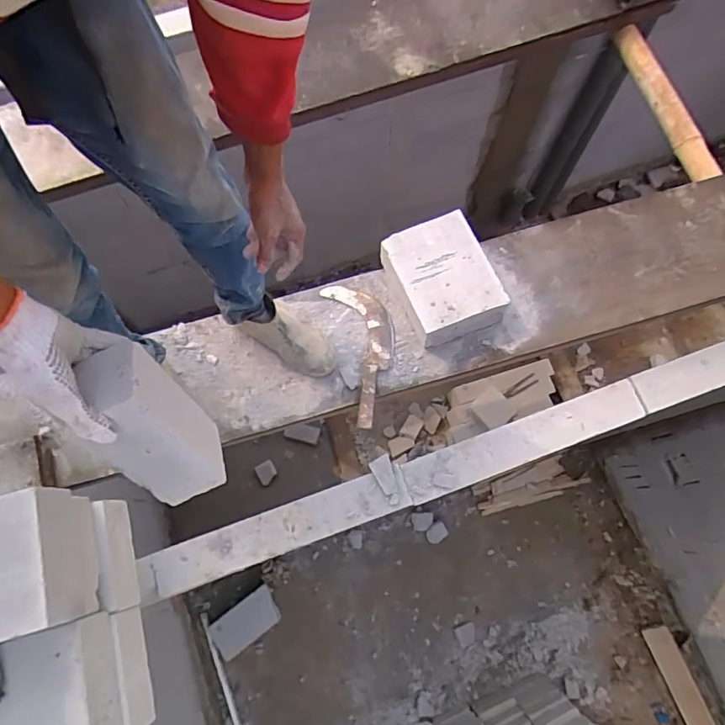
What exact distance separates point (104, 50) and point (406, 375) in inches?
31.43

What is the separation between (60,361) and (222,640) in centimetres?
241.3

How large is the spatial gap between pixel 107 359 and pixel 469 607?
8.460 ft

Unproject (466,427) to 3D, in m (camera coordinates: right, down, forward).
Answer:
(0.529, 0.332, 2.604)

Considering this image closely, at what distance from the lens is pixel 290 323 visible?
43.33 inches

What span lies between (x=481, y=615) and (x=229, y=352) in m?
2.168

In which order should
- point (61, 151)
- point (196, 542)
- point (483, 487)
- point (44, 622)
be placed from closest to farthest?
point (44, 622), point (196, 542), point (61, 151), point (483, 487)

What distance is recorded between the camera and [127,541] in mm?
974

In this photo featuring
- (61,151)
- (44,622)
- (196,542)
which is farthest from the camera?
(61,151)

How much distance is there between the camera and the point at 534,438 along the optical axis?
1178 millimetres

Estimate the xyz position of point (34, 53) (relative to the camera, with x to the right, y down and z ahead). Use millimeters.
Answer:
(-300, -282, 467)

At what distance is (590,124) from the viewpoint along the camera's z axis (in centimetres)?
248.5

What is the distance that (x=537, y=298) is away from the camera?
116.4cm

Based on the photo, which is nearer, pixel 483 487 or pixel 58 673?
pixel 58 673

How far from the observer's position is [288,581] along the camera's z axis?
8.858 ft

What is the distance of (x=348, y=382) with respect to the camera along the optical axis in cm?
113.5

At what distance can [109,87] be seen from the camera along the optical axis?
0.519 meters

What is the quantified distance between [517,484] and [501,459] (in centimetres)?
173.2

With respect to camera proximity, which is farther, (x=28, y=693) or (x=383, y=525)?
(x=383, y=525)

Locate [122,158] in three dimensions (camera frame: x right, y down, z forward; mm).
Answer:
(-289, -246, 616)

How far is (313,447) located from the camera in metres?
2.883

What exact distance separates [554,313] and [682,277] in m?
0.306

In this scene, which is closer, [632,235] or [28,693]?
[28,693]
